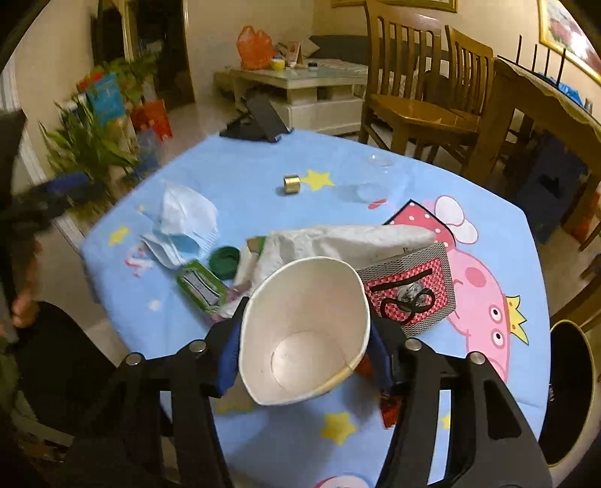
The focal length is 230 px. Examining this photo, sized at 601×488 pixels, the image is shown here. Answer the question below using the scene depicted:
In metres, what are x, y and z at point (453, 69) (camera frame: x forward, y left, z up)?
(0.746, -0.773, 0.888)

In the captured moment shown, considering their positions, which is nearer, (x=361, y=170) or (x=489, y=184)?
(x=361, y=170)

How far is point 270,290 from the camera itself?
115 mm

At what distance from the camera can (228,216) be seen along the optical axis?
25.5 cm

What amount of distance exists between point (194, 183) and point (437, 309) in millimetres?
333

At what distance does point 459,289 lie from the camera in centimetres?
18.3

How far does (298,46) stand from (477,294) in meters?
2.040

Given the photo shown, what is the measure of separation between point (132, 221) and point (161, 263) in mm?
112

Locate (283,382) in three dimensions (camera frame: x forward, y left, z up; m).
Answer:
(0.103, 0.011, -0.073)

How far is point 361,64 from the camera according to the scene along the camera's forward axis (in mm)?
2028

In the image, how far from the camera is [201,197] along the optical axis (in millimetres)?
233

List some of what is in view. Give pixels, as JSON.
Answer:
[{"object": "bin", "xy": [571, 390]}]

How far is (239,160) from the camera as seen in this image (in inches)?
13.56

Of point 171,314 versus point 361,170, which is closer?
point 171,314

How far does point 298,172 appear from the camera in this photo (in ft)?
1.028

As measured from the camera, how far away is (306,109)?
120.1 centimetres

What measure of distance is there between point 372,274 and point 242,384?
119 mm
